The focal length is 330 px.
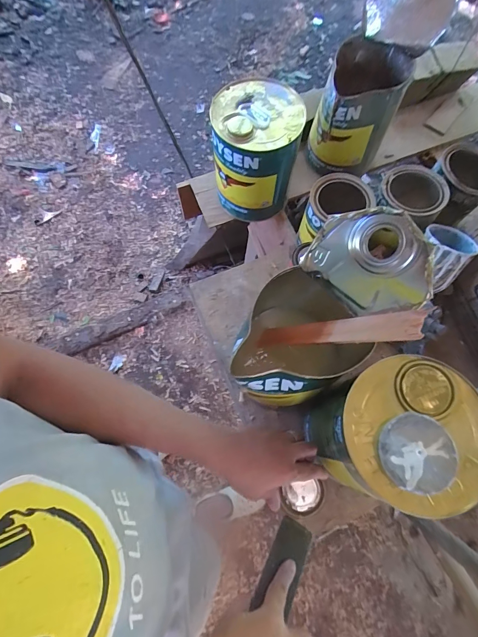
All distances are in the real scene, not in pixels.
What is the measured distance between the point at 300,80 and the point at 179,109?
663 millimetres

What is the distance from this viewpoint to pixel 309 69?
72.03 inches

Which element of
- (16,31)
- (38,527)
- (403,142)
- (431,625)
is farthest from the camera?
(16,31)

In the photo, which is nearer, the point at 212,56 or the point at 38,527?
the point at 38,527

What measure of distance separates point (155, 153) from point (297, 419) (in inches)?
62.59

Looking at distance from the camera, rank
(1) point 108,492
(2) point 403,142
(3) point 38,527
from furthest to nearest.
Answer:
1. (2) point 403,142
2. (1) point 108,492
3. (3) point 38,527

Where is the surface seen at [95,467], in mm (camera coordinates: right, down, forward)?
(-129, 134, 299)

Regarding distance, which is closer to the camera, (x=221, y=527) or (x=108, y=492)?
(x=108, y=492)

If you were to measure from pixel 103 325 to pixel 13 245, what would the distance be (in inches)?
25.12

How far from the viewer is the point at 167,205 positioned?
164.1cm

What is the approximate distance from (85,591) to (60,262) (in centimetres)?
155.1

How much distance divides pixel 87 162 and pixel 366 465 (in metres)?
1.812

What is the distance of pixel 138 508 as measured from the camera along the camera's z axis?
31.1 centimetres

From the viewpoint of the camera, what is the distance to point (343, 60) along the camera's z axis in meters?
0.647

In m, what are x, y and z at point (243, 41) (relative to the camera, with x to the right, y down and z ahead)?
(0.025, -1.509, 1.819)

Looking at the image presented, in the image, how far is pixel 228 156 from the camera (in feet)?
1.905

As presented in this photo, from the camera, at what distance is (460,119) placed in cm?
80.0

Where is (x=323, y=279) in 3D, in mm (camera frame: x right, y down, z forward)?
(104, -48, 412)

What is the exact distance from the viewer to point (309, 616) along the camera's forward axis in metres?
1.098

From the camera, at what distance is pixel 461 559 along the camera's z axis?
800 millimetres

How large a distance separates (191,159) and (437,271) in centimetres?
145.9

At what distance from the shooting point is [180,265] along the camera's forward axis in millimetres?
1497
